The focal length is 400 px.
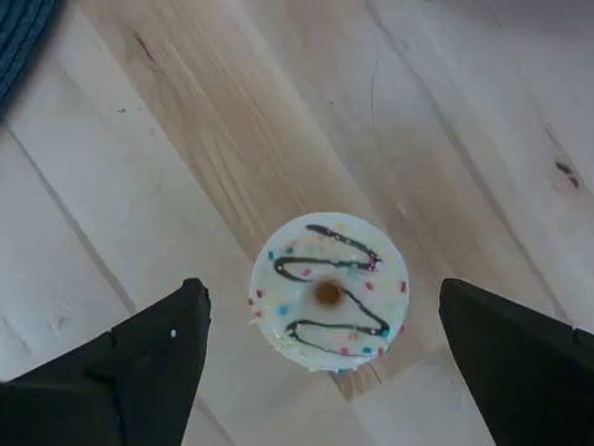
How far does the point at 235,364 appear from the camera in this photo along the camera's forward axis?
0.137 meters

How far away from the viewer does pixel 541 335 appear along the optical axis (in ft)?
0.239

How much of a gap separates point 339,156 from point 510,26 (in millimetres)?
64

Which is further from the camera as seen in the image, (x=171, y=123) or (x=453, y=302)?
(x=171, y=123)

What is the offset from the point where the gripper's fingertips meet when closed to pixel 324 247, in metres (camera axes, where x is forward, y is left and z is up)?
(0.005, 0.000, 0.013)

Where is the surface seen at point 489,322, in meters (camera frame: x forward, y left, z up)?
(0.085, -0.040, -0.021)

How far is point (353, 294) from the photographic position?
0.382 feet

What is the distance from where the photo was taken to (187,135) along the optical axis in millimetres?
130

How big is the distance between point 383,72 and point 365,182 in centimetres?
3.4

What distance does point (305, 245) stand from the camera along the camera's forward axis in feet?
0.375

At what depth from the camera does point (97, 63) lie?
128mm

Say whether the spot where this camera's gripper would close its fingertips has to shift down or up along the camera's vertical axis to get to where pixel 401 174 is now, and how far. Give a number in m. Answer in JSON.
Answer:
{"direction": "up", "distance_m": 0.035}

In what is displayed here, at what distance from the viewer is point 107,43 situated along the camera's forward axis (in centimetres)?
12.8

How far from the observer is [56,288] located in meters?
0.136

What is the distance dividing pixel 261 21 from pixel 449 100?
63 mm

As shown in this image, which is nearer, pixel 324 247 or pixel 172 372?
pixel 172 372

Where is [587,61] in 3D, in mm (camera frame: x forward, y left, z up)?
(123, -88, 49)

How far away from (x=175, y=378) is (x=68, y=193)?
0.085 metres

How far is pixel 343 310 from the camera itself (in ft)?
0.385

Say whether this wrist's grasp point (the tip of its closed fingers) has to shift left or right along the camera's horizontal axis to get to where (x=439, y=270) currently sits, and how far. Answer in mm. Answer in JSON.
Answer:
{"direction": "right", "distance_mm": 38}

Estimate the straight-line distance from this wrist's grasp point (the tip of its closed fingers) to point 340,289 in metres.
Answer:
0.009

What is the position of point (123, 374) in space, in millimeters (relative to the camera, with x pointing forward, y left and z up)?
(61, 27, -23)

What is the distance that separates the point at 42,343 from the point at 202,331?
0.262 feet

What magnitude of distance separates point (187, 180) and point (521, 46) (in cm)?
11.2

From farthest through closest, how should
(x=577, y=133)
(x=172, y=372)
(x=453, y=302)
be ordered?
(x=577, y=133), (x=453, y=302), (x=172, y=372)

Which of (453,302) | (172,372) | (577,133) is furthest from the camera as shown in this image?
(577,133)
